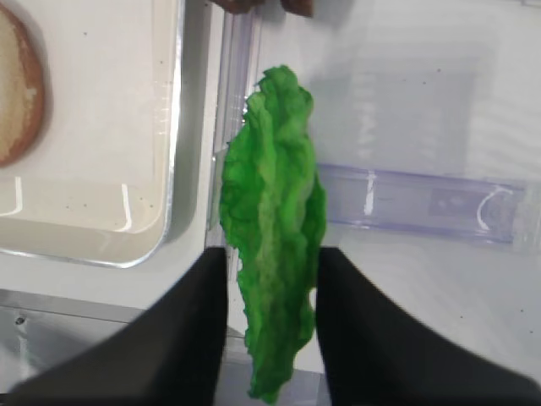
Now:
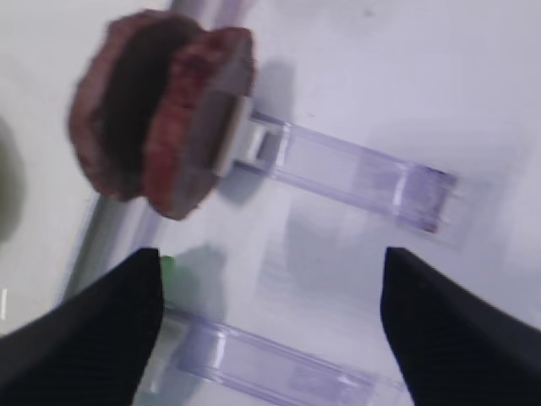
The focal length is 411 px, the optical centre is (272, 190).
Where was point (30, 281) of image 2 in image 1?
[116, 170]
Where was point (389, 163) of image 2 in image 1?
out of view
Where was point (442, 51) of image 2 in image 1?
out of view
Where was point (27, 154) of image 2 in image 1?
[71, 26]
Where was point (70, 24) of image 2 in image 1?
out of view
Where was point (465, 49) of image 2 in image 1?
out of view
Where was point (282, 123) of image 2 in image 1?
out of view
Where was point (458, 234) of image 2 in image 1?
out of view
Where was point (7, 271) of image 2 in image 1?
[87, 166]
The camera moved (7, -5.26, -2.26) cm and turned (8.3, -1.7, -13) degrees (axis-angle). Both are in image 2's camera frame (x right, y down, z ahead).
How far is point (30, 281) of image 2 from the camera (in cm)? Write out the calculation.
Same point in image 1: (116, 170)
Lens distortion: small
With the camera's turn undone = (116, 170) rotated by (-8.3, 1.7, 13) degrees = (132, 196)
Disparity in x = 132 - 30 = 102 px
Pixels from centre = 132 - 272 = -140 px
Depth = (focal length × move right - pixels from centre × move ahead) / disparity = (411 × 7 - (-140) × (-2.26)) / 102 = (2877 - 316.4) / 102 = 2560.6 / 102 = 25.1 cm
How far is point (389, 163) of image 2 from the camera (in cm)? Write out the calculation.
Same point in image 1: out of view, so can't triangulate
Depth ≈ 23.3 cm
